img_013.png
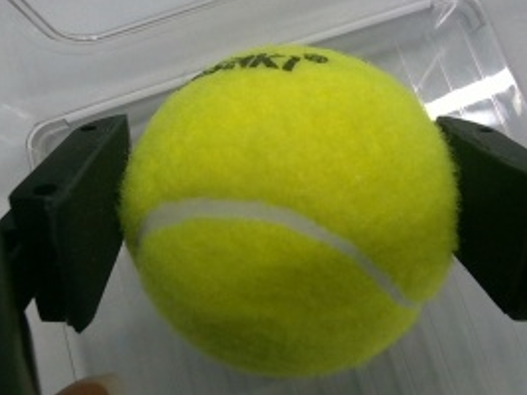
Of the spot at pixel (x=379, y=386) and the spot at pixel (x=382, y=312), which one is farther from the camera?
The spot at pixel (x=379, y=386)
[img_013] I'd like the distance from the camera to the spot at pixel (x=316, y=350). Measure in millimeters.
Around 81 millimetres
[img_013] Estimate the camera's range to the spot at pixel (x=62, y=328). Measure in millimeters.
Around 125 millimetres
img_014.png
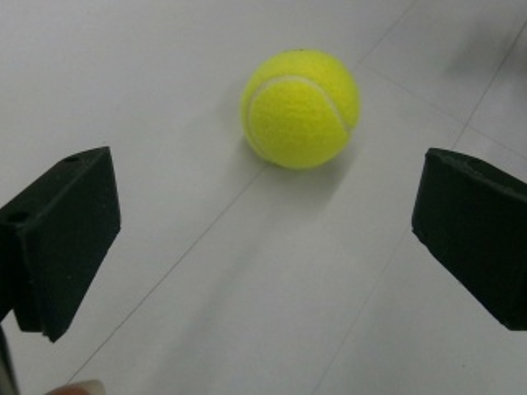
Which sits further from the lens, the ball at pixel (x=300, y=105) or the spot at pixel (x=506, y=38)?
The spot at pixel (x=506, y=38)
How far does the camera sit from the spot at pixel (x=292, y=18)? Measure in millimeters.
Around 304 millimetres
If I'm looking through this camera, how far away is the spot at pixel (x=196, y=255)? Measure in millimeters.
Around 193 millimetres
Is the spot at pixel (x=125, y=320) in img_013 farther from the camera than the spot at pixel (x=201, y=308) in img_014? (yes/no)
No
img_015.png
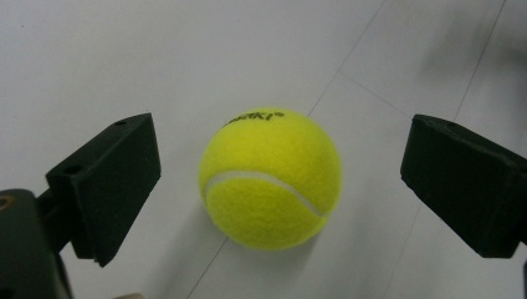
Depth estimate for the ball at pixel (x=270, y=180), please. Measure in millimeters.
Around 101 millimetres
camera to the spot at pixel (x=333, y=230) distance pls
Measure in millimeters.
Around 162 millimetres
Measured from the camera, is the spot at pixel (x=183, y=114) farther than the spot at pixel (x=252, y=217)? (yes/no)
Yes
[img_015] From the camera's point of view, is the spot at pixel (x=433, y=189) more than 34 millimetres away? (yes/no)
Yes
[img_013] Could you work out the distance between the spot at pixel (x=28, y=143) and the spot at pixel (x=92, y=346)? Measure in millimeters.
Around 67 millimetres
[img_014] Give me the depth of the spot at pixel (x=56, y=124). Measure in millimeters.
Around 218 millimetres
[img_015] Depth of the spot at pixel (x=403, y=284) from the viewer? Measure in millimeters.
Around 157 millimetres
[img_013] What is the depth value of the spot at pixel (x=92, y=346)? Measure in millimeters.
Around 124 millimetres
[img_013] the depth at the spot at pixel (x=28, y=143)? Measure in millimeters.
Around 136 millimetres
